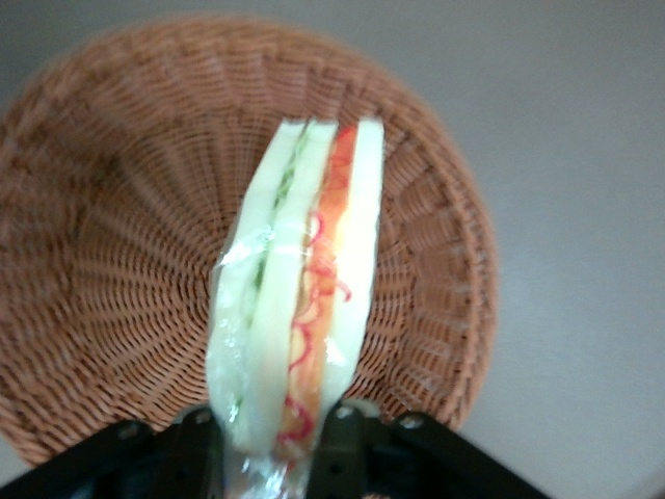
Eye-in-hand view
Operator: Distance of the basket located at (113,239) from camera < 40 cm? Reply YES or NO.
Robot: YES
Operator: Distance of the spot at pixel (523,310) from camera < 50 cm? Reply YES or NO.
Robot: YES
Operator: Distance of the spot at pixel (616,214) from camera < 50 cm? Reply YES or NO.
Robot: YES
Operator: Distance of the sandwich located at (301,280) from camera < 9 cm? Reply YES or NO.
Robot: NO
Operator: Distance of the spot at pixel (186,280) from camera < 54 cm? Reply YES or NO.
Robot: YES
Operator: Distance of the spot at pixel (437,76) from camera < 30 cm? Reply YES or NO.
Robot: YES
